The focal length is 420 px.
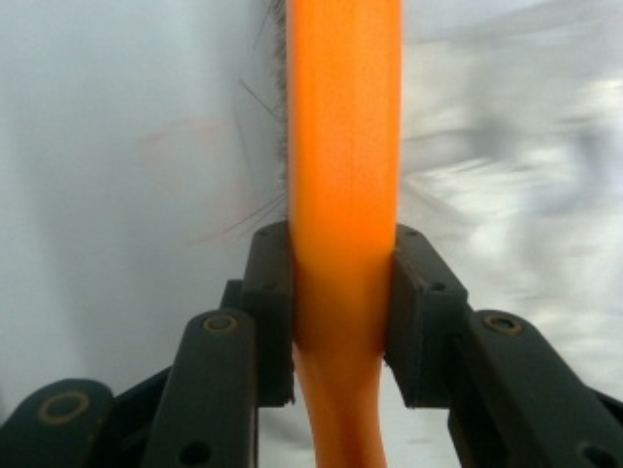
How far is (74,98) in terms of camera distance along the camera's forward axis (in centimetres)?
15.2

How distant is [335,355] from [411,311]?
0.021m

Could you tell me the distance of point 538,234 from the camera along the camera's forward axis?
165mm

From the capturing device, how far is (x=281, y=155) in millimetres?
159

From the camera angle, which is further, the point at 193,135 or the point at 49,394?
the point at 193,135

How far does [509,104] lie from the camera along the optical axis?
162mm

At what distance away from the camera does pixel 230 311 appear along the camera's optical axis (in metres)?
0.074

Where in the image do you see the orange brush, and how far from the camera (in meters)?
(343, 117), 0.082 meters

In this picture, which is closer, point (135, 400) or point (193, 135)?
point (135, 400)

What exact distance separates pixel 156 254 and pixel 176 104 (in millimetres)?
56

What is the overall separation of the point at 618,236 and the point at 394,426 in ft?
0.373

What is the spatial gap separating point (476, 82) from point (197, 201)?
11.2 cm

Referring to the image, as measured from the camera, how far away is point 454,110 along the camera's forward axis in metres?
0.160

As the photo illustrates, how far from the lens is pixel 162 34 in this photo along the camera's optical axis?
155 mm

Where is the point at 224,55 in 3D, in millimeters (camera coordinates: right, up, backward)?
(-33, 67, -157)

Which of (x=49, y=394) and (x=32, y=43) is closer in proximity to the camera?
(x=49, y=394)

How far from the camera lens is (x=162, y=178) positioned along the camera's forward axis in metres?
0.155

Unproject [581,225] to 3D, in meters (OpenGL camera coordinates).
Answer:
(0.104, 0.003, -0.167)
